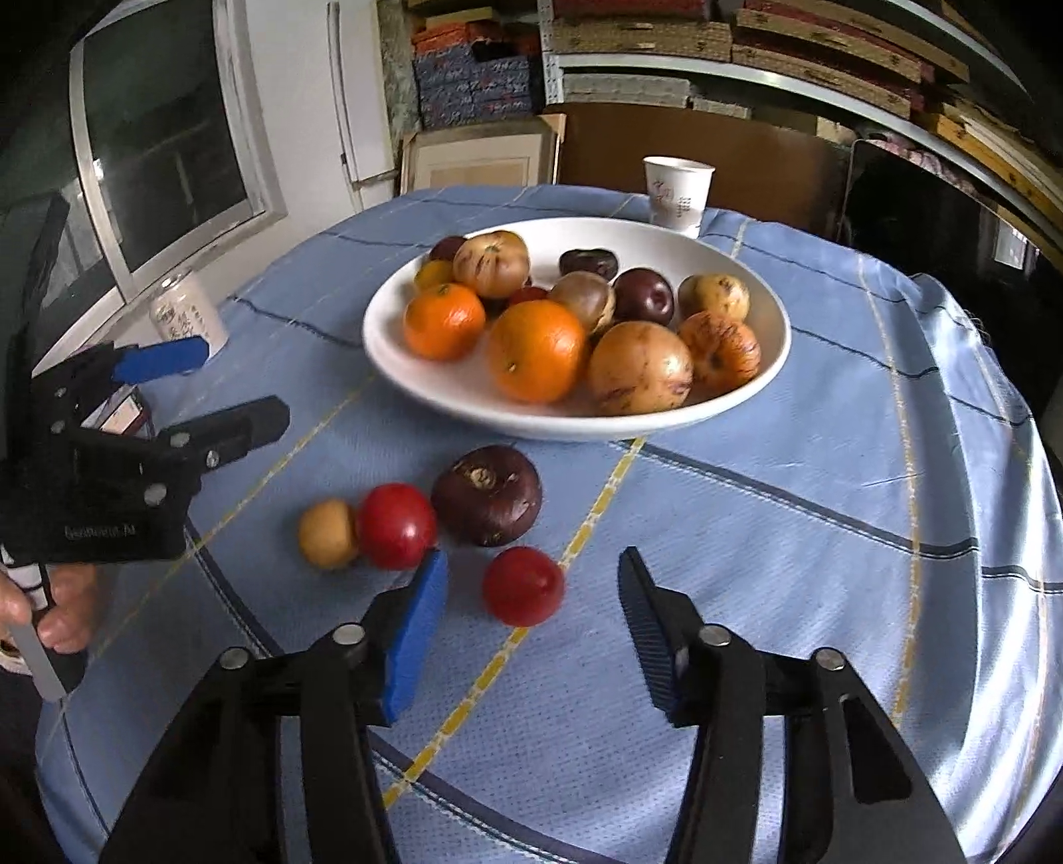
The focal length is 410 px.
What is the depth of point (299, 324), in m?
0.30
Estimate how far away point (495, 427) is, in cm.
15.7
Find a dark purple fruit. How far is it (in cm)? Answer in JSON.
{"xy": [489, 496], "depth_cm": 14.8}
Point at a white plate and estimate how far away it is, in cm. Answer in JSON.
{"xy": [459, 388], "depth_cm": 20.7}
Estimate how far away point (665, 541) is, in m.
0.15
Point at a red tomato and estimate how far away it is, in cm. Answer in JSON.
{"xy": [522, 583], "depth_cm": 12.4}
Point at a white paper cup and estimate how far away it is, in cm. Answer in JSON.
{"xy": [677, 184], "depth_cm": 31.8}
